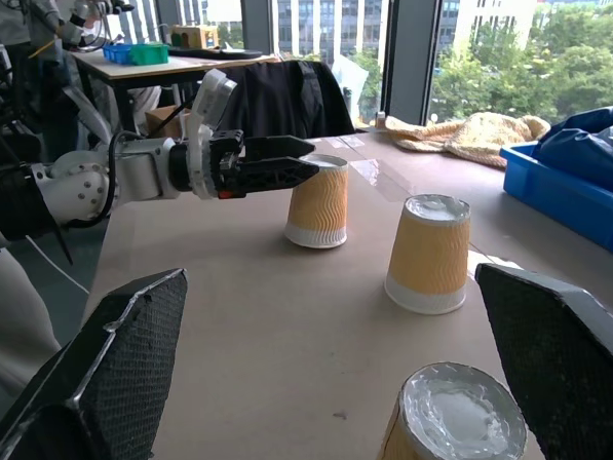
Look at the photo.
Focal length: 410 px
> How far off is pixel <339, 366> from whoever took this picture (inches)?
That's 11.7 in.
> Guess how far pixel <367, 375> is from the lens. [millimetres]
Close to 289 mm.
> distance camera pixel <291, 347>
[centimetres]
Maybe 31.7 cm.
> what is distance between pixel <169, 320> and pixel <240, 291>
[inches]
~11.6 in
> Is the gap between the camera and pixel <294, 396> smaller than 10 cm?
no
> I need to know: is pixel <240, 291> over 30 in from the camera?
no
